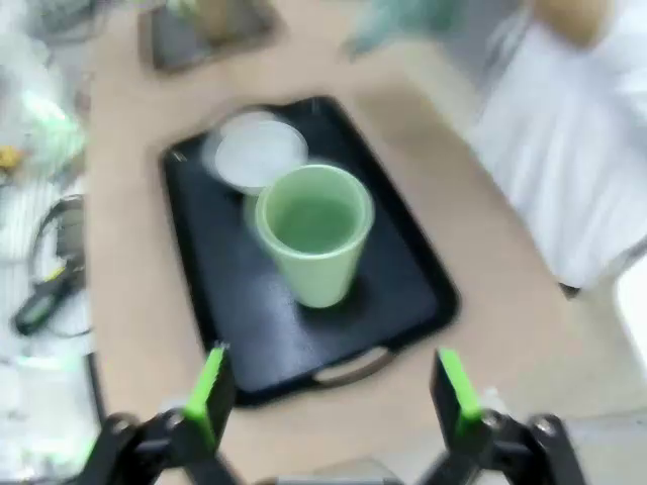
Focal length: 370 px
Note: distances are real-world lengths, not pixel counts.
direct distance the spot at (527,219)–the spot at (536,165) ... 79 millimetres
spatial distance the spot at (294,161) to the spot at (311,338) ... 217 millimetres
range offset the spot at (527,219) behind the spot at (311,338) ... 64 millimetres
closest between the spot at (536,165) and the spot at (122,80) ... the spot at (536,165)
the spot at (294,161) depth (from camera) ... 448 millimetres
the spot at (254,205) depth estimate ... 473 millimetres
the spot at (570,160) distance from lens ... 376 millimetres
